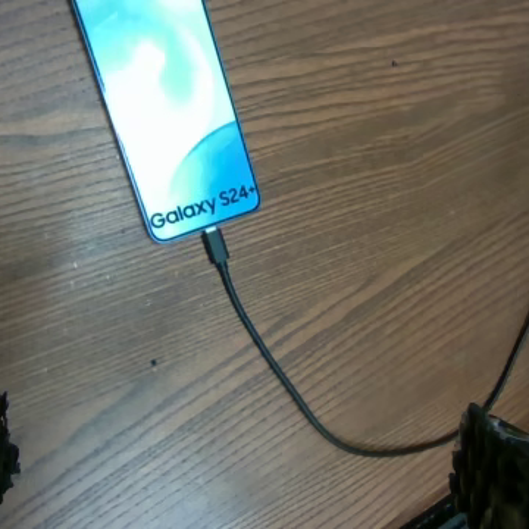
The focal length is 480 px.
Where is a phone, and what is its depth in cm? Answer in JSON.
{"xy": [149, 36], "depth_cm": 27.2}
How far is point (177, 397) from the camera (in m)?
0.304
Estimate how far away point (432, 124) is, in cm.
36.3
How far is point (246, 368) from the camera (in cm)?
32.0
